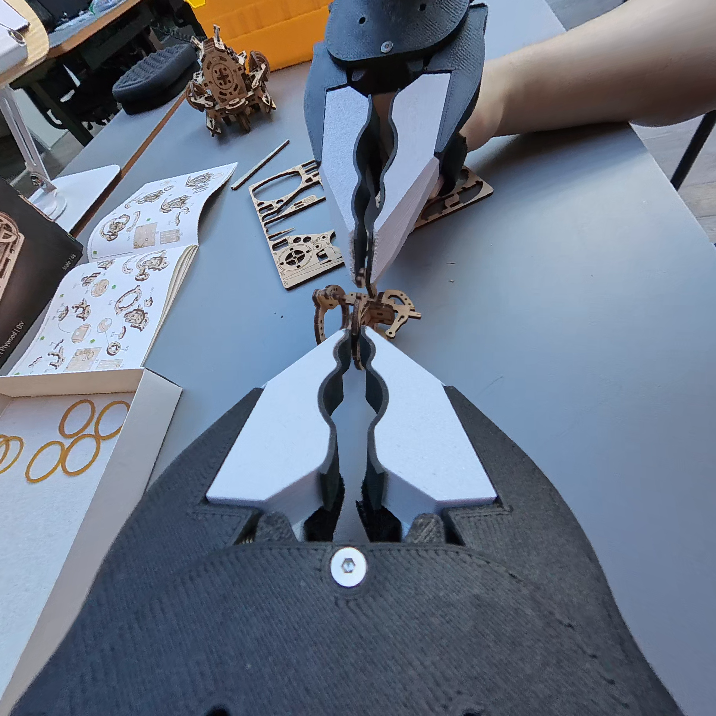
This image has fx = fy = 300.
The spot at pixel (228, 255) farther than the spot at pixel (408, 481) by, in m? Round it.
0.21
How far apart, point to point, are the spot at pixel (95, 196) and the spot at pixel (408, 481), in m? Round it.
0.56
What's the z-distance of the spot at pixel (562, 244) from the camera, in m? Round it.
0.20
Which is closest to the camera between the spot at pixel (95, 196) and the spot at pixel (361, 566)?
spot at pixel (361, 566)
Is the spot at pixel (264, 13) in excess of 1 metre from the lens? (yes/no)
no
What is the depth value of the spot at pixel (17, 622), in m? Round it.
0.16
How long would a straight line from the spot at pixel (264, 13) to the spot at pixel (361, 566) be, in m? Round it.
0.68
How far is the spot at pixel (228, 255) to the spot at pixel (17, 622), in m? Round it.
0.27
